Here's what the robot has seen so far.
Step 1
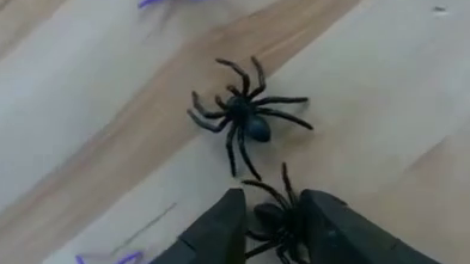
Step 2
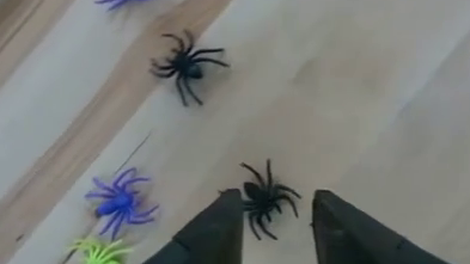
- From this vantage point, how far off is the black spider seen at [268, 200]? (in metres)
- It's 0.168m away.
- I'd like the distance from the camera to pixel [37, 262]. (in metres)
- It's about 0.179m away.
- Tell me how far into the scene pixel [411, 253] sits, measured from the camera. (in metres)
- 0.067m from the camera.
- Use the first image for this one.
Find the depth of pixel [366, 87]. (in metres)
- That's 0.089m.
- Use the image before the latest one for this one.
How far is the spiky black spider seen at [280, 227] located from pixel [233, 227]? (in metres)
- My estimate is 0.019m.
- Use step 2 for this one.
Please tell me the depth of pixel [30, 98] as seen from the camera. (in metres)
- That's 0.183m.
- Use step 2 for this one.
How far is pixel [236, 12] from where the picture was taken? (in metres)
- 0.174m or so.
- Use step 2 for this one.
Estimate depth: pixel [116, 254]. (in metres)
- Roughly 0.175m.
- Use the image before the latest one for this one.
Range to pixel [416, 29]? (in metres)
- Its depth is about 0.087m.
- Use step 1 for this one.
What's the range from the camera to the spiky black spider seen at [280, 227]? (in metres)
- Its depth is about 0.094m.
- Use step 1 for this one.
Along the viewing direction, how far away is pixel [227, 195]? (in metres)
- 0.096m or so.
